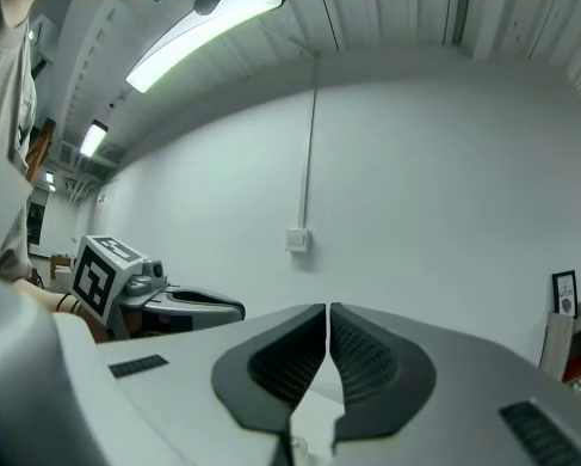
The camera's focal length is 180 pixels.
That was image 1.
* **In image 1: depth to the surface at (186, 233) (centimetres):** 105.8
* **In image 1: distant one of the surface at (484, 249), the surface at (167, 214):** surface at (167, 214)
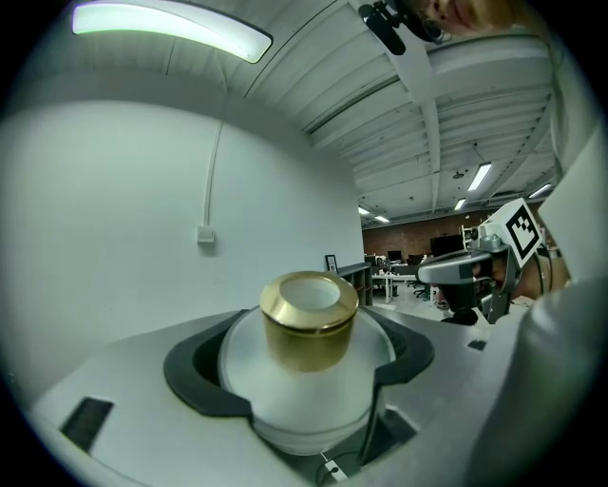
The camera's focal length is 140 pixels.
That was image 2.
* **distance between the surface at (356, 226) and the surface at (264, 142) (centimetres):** 157.2
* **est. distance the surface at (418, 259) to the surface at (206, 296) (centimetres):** 522.8
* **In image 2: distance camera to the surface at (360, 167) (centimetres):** 224.4
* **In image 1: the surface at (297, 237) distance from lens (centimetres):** 67.7
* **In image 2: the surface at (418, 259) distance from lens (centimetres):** 381.0
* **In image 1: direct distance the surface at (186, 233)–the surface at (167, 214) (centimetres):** 31.6
